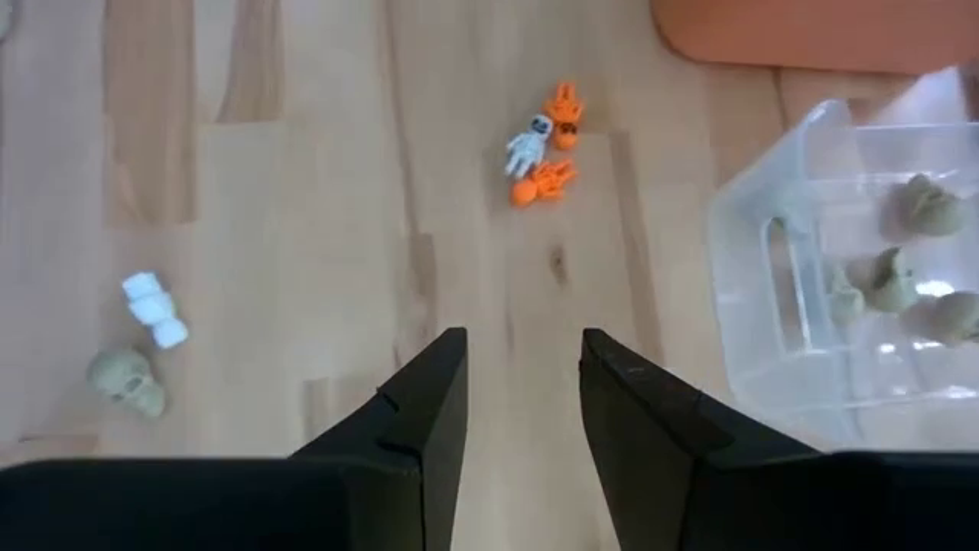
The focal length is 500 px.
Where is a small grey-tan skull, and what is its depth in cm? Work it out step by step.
Location: (120, 375)
Endpoints: (119, 402), (142, 356)
Span in the image = √((142 − 119)² + (402 − 356)²) = 51 px
True span ≈ 2.1 cm
Distance = focal length × true span ÷ span in the image = 500 × 2.1 ÷ 51 = 20.6 cm
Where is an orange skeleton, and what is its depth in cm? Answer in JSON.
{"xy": [562, 107], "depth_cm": 25.1}
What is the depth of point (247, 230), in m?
0.238
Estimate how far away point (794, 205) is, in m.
0.186
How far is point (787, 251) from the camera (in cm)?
19.4
